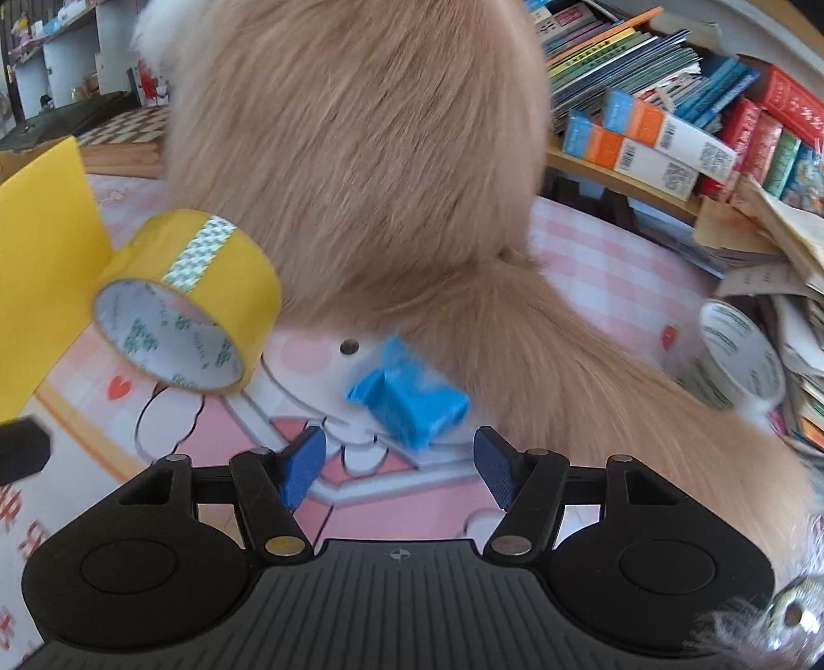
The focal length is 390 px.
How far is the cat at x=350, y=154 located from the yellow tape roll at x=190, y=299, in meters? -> 0.086 m
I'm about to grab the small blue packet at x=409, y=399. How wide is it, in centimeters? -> 4.0 cm
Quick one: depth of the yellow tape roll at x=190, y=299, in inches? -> 4.8 in
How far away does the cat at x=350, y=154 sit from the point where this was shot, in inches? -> 5.7 in
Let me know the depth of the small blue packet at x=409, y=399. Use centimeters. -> 15.3 cm
